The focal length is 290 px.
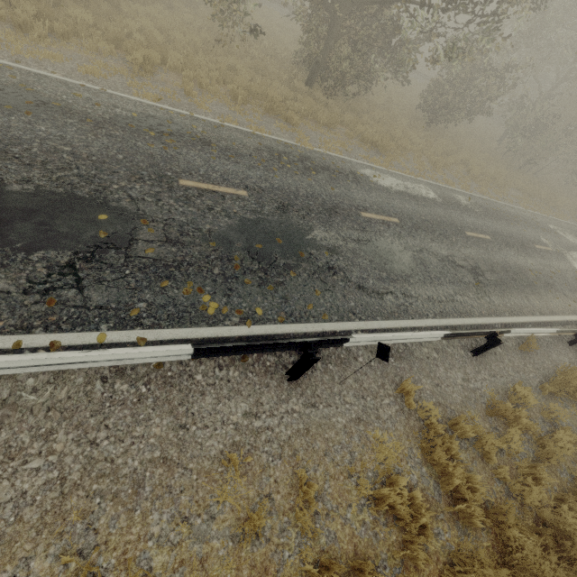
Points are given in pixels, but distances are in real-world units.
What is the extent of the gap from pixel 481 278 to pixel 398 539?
7.91 m

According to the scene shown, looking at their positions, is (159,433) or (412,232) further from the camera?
(412,232)

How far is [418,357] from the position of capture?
627cm

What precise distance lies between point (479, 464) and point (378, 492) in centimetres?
248

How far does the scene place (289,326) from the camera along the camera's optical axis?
206 inches

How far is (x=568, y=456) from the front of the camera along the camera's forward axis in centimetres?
624

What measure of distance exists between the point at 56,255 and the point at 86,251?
0.37 m

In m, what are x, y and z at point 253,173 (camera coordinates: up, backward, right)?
(3.05, -7.66, -0.92)

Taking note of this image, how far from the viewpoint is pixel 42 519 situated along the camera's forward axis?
2.86 m

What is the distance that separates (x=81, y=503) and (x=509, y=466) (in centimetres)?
691

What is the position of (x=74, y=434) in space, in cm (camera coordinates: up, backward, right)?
(-169, -334, -248)

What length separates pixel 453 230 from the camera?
1047 cm

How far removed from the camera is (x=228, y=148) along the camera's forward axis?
26.3 feet

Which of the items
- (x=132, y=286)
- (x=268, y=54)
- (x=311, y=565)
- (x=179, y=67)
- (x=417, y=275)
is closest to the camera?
(x=311, y=565)

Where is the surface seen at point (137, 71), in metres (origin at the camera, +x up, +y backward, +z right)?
(6.92, -9.20, -4.82)

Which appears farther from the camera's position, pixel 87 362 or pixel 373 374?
pixel 373 374

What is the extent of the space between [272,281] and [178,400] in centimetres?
267

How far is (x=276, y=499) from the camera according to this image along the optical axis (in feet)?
12.2

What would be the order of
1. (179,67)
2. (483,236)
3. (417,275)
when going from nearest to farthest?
(417,275), (179,67), (483,236)

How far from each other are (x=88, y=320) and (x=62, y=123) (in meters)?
4.77

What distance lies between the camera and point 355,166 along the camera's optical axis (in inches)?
427

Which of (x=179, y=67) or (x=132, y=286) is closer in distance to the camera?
(x=132, y=286)

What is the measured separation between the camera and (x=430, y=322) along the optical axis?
6914 mm
